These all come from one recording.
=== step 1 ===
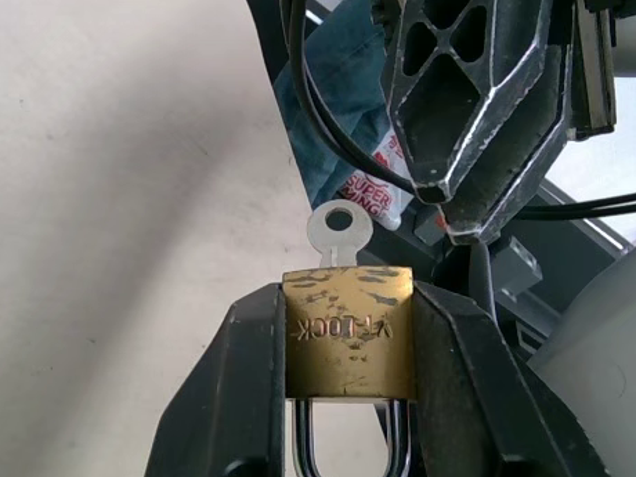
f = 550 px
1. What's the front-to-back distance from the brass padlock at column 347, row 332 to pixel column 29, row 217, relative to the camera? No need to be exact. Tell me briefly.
Roughly 12 centimeters.
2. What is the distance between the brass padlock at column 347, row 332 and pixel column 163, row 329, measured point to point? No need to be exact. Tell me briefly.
They're about 15 centimeters apart.
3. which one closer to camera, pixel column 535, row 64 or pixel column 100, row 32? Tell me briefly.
pixel column 535, row 64
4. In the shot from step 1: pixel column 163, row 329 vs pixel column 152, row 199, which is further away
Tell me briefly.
Probably pixel column 152, row 199.
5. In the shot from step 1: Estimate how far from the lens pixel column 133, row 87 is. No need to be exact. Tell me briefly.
29 centimeters.
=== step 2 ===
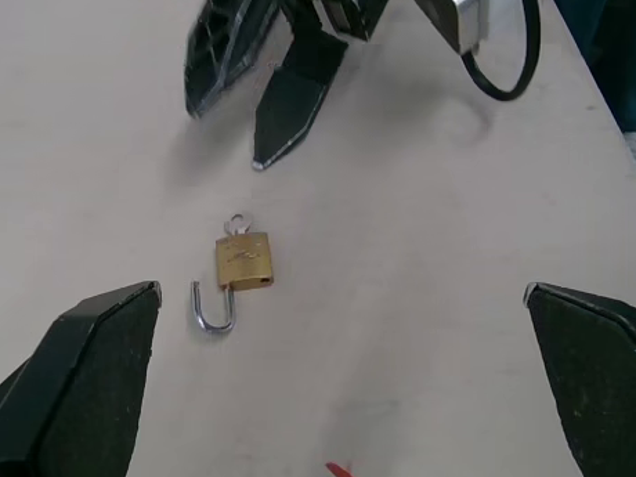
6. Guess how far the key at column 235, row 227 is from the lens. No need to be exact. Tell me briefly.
It's roughly 25 centimeters from the lens.
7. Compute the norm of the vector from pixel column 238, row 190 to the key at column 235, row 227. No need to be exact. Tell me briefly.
Somewhere around 2 centimeters.
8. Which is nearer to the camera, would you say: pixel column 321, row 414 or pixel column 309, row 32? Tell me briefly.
Pretty sure it's pixel column 321, row 414.
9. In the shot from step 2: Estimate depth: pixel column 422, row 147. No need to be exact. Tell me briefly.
It's roughly 27 centimeters from the lens.
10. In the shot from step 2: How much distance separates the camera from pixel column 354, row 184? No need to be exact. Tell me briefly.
26 centimeters.
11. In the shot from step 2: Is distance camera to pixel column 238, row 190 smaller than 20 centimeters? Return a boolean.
false
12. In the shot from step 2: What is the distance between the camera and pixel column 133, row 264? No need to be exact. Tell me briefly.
23 centimeters from the camera.
